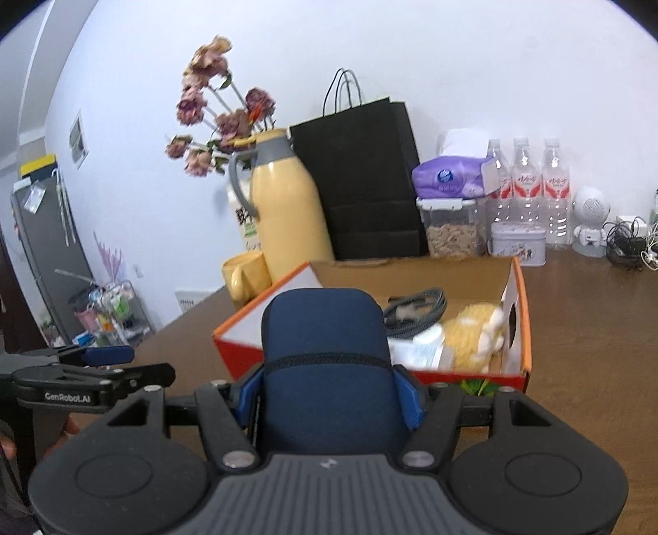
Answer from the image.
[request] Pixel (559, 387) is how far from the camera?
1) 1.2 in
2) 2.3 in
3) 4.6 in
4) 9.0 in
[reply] 4
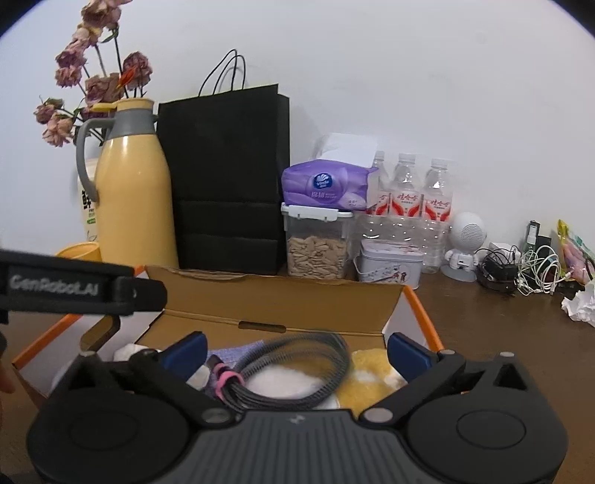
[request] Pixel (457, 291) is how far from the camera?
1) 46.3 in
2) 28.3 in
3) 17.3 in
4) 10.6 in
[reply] 3
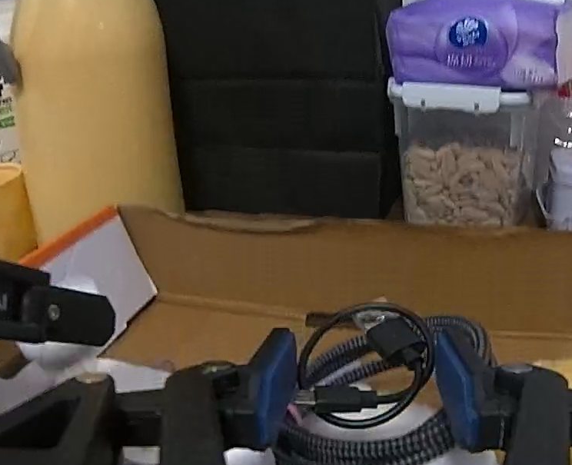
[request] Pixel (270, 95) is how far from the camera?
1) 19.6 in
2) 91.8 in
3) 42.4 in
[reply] 1
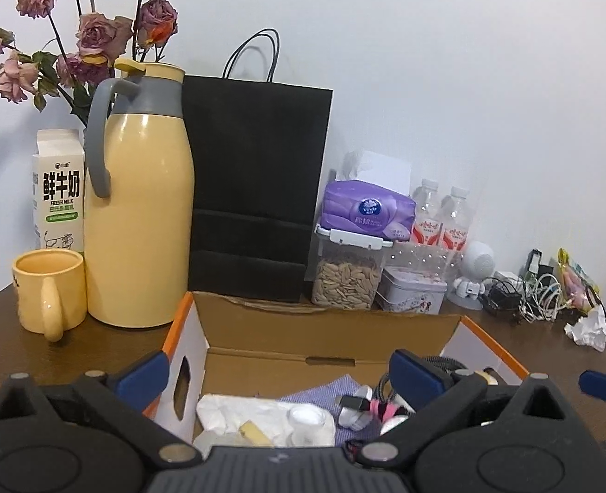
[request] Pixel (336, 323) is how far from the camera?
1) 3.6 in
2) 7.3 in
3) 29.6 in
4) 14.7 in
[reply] 4
